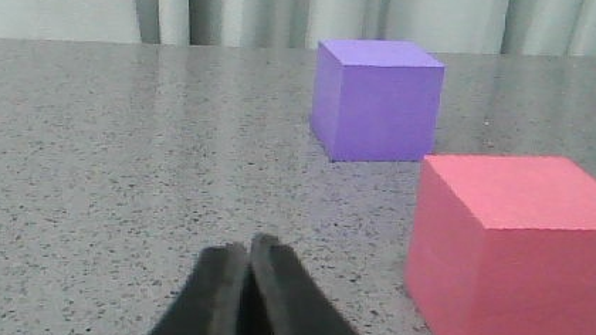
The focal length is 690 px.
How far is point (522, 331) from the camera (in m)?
0.236
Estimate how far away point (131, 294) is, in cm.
27.6
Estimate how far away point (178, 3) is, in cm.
64.6
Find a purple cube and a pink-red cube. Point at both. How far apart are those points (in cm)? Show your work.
Purple cube: at (378, 90), depth ≈ 39.8 cm
Pink-red cube: at (525, 271), depth ≈ 22.7 cm
Gap across the image ≈ 7.0 cm
Depth gap = 39.8 − 22.7 = 17.1 cm
Distance = √(gap across the image² + depth gap²) = √(7.0² + 17.1²) = 18.5 cm
